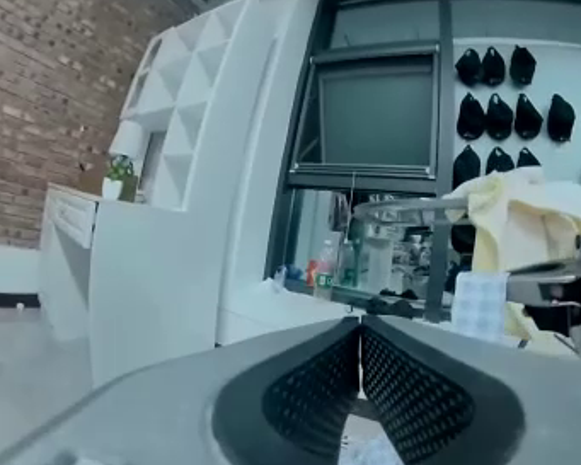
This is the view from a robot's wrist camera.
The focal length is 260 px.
**Depth reading at pixel (x=253, y=149) (millimetres)?**
1320

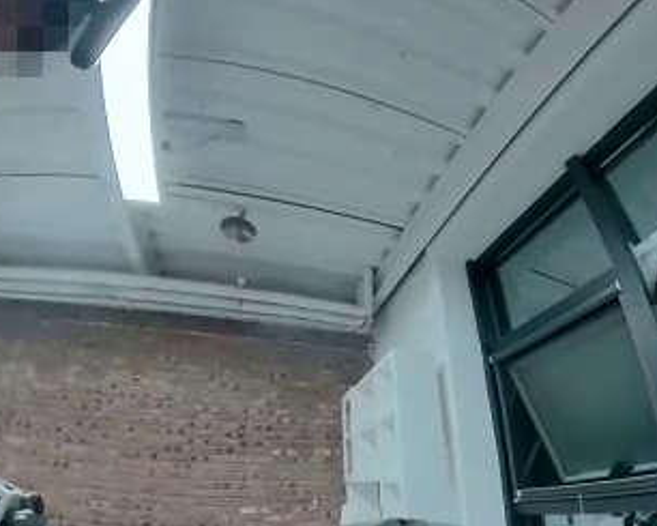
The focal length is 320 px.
**Depth reading at pixel (x=273, y=101) (millimetres)?**
1684

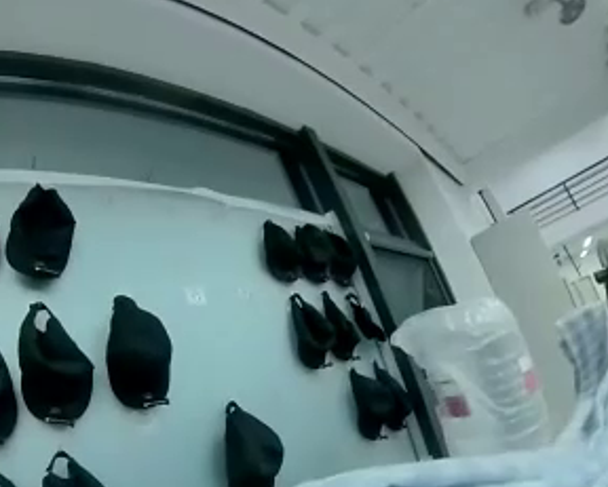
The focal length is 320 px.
**Depth reading at pixel (x=497, y=192) (millimetres)?**
6566

